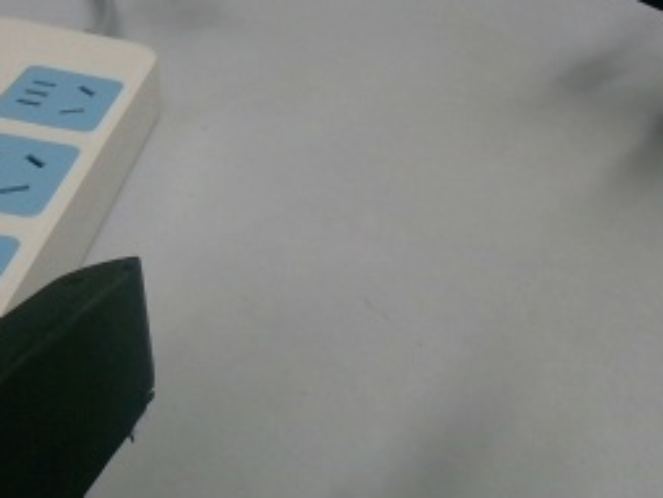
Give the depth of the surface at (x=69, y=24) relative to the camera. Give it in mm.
Approx. 294 mm.
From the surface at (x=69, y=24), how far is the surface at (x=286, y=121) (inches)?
Approx. 4.9 in.
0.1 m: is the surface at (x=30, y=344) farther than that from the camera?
Nope.
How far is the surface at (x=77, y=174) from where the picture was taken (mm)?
Approx. 180 mm.
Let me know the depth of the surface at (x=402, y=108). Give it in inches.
Approx. 11.6 in.
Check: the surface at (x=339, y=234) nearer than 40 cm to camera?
Yep.
